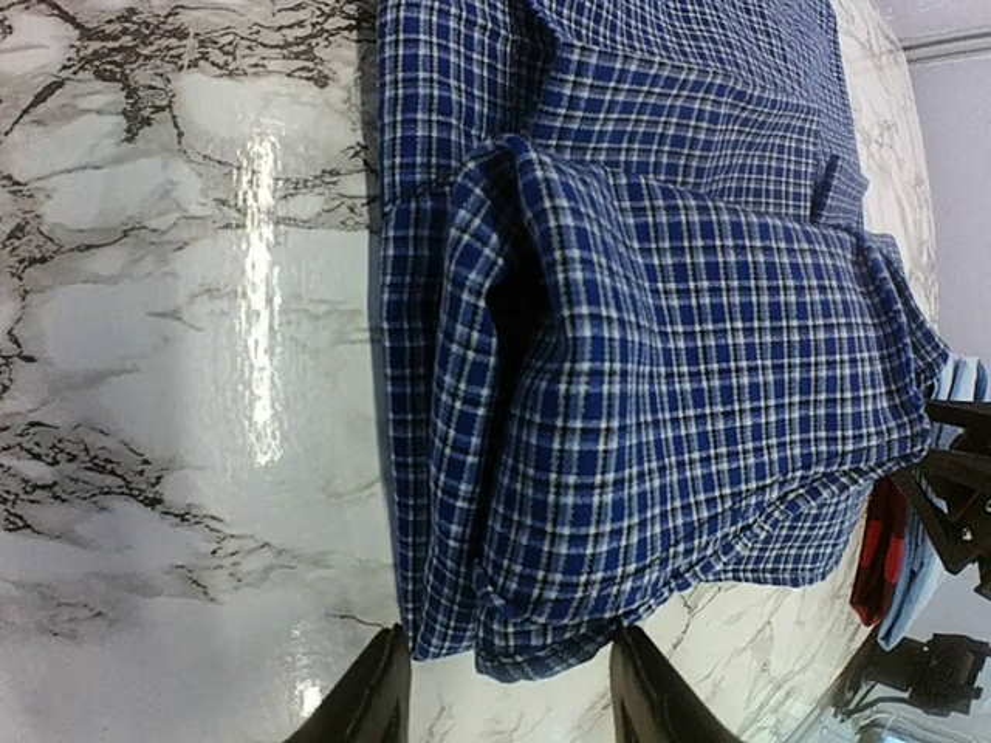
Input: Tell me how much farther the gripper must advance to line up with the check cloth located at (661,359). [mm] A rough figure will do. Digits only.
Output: 29
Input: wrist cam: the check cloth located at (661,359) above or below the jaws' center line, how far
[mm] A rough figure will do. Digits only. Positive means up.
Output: 50
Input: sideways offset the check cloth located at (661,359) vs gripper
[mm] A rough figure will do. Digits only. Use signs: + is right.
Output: 29
